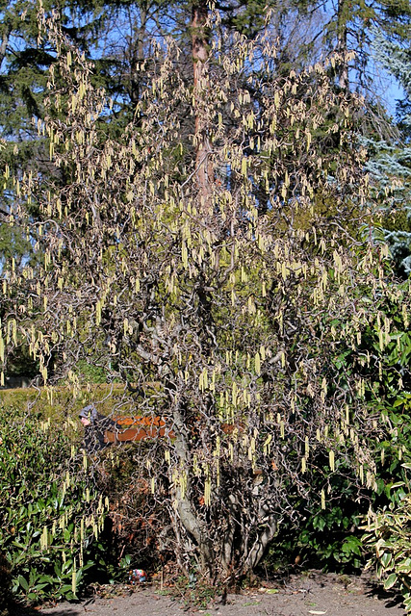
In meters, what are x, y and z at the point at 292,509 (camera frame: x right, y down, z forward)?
(0.61, 1.42, 4.70)

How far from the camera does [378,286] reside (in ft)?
14.3

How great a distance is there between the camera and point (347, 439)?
473 centimetres

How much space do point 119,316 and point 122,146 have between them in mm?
1253

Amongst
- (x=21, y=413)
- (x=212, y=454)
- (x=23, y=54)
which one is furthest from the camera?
(x=23, y=54)

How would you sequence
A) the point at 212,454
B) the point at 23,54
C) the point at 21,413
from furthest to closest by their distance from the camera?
the point at 23,54
the point at 21,413
the point at 212,454

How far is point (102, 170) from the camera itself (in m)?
4.37

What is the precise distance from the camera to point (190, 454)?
4.40 metres

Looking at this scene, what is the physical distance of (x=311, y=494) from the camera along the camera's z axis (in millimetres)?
5277

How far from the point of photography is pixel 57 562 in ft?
15.5

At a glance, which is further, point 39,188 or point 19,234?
point 19,234

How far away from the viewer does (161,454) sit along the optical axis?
15.3 feet

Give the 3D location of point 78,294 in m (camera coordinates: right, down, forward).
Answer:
(-0.76, -0.08, 4.03)

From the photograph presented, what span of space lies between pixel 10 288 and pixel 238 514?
2.28 meters

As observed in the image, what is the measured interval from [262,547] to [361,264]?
220cm

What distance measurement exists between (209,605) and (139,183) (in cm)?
290

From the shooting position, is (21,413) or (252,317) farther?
(21,413)

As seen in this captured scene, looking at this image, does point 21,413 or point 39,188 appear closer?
point 39,188

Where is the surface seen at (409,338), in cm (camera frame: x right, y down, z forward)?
(154, 23, 507)

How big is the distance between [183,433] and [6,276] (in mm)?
1542

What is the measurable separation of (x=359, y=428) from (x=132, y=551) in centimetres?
204

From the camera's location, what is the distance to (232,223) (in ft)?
13.8

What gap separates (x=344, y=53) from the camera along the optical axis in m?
5.00
